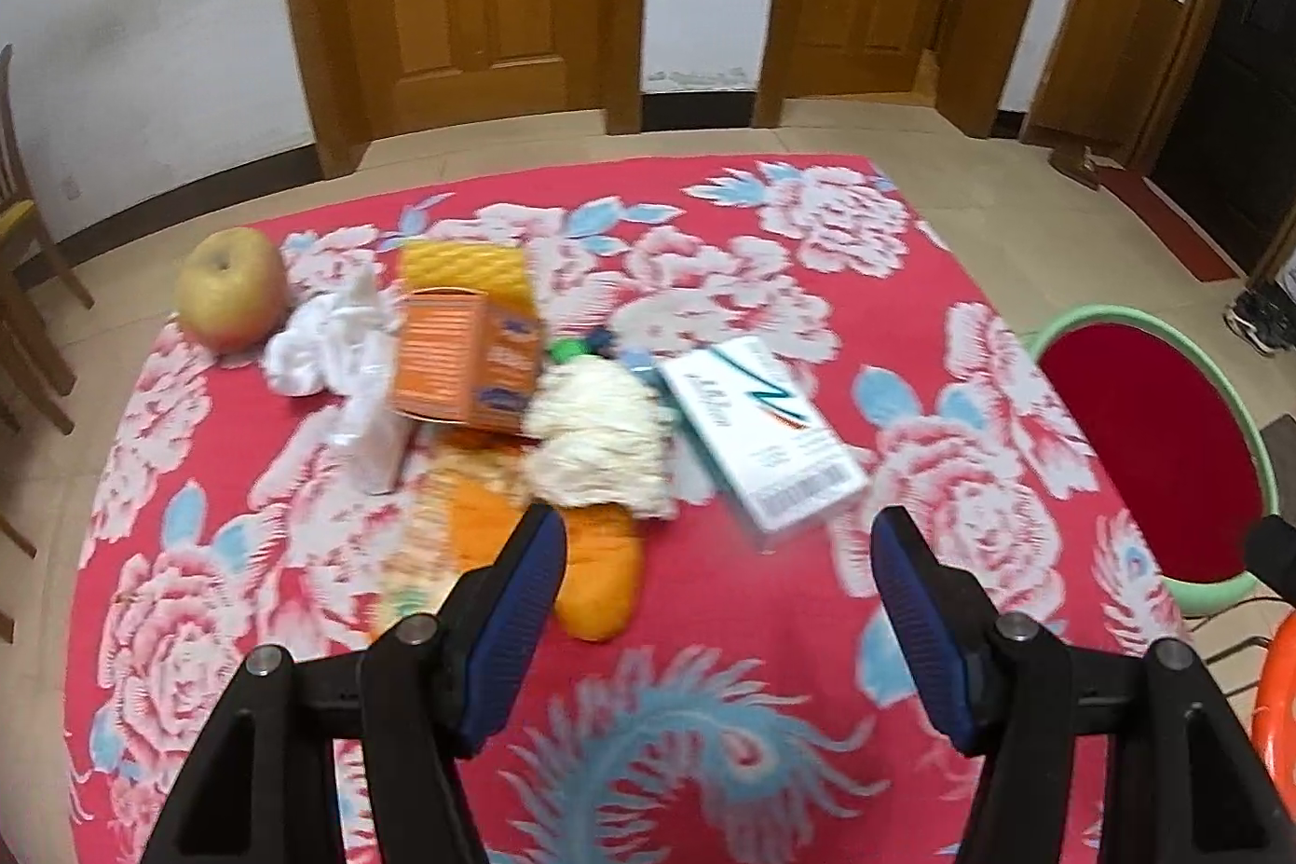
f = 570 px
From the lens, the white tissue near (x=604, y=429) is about 18.5 cm away.
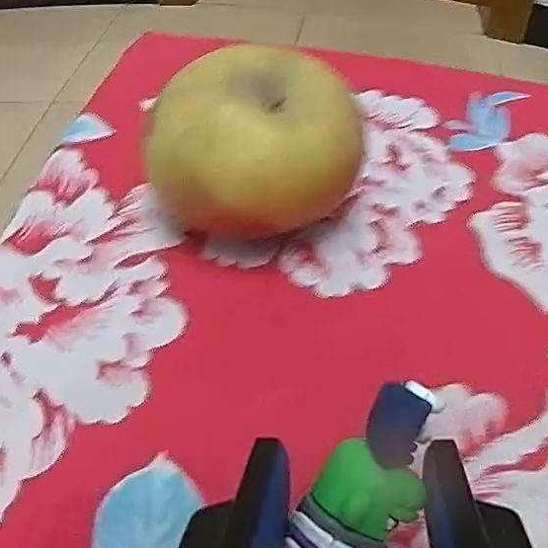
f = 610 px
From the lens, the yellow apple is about 17.7 cm away.
